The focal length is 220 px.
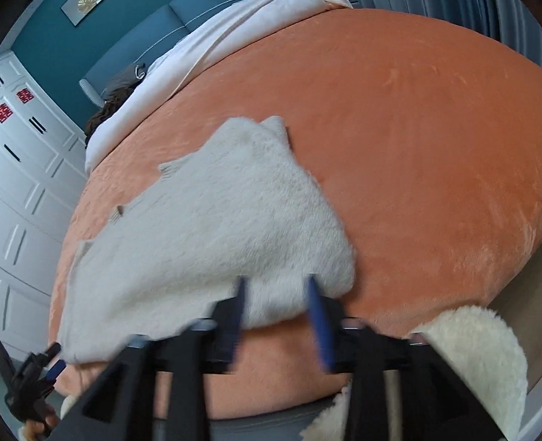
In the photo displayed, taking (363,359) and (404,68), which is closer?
(363,359)

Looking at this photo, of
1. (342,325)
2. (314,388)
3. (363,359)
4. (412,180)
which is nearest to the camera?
(363,359)

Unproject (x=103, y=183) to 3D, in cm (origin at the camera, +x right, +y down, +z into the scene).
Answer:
(-59.6, -13.7, 62.1)

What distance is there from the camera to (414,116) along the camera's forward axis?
0.186 metres

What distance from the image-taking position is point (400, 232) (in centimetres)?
13.7

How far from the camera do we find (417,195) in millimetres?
144

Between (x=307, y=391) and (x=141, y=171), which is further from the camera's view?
(x=141, y=171)

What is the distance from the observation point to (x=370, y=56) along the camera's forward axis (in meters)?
0.311

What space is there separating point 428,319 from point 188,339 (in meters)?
0.132

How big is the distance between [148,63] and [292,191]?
176.7cm

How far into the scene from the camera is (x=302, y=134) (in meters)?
0.246

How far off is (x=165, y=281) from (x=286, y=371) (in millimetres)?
134

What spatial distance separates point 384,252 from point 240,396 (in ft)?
0.495

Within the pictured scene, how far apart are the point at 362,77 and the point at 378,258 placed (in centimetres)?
29.2

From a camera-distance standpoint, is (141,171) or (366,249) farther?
(141,171)

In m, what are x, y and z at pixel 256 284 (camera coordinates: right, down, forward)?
(-0.010, 0.044, 0.149)

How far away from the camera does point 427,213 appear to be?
0.438 ft

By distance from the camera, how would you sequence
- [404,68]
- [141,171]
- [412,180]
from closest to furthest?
[412,180], [404,68], [141,171]

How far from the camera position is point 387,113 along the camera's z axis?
0.205 metres

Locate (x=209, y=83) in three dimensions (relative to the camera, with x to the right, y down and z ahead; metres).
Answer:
(-0.206, -0.451, 0.618)

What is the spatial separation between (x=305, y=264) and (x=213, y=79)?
74.6cm

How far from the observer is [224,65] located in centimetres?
70.8

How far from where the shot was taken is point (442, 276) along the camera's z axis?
0.356 feet
